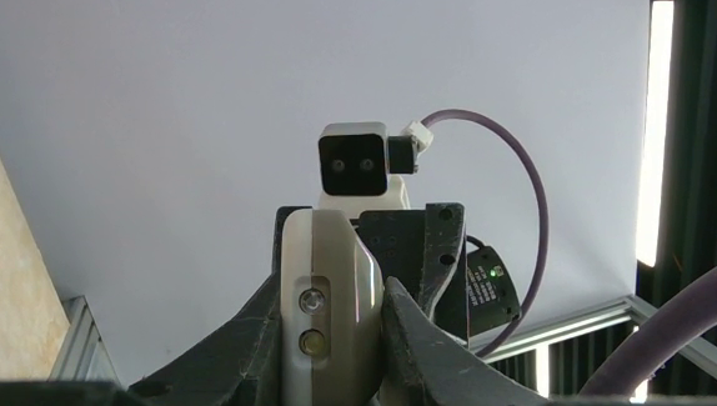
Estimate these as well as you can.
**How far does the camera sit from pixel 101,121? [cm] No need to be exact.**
The depth of pixel 101,121 is 68 cm.

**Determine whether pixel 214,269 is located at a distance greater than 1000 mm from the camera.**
no

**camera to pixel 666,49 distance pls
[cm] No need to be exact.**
Measured from the camera, pixel 666,49 is 236 cm away.

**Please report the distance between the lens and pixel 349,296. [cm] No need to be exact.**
Pixel 349,296 is at a depth of 11 cm.

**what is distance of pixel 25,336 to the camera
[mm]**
From the lens, pixel 25,336 is about 559 mm away.

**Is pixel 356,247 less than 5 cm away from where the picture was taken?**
no

